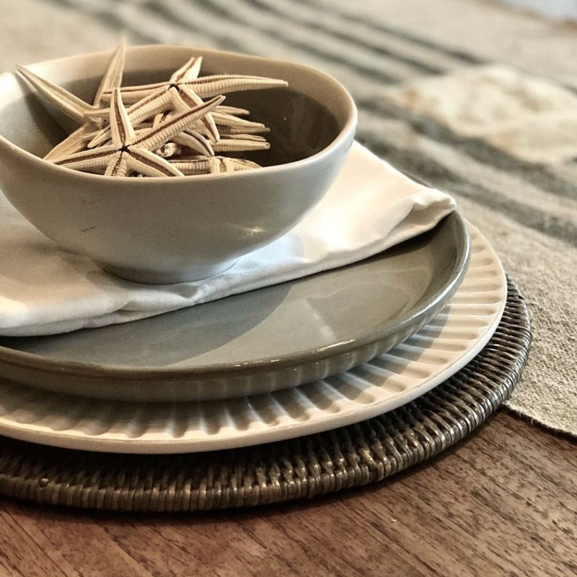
closest to lens, the dried starfish at (200,84) or pixel (419,455):
pixel (419,455)
viewer distance to pixel (116,465) (centimetres):
38.9
distance from camera to pixel (169,336) (centimetres):
42.2
camera range to pixel (441,468) (centimetres):
40.2
